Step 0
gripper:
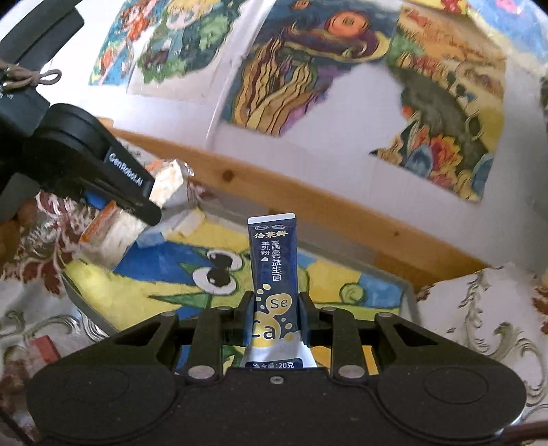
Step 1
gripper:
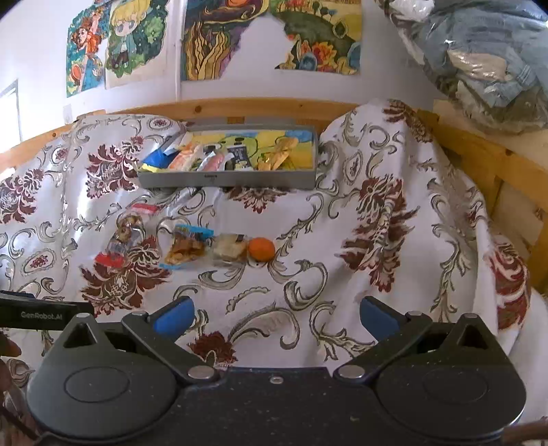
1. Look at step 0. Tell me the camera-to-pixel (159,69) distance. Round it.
It's about 47cm away.
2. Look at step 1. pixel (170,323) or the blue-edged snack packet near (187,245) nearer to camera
Pixel (170,323) is closer.
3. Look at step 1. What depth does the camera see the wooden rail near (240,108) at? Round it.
Estimated at 63cm.
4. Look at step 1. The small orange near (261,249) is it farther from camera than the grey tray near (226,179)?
no
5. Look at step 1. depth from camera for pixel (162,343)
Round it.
7cm from the camera.
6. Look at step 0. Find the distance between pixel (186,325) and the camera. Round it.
The camera is 8cm from pixel (186,325).
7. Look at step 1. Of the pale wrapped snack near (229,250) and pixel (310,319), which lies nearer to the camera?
Pixel (310,319) is closer to the camera.
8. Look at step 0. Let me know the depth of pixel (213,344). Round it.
7cm.
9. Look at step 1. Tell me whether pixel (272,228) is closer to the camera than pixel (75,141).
yes
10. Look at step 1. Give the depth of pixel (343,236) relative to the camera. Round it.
35cm.
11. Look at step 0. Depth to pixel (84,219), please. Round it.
25cm.
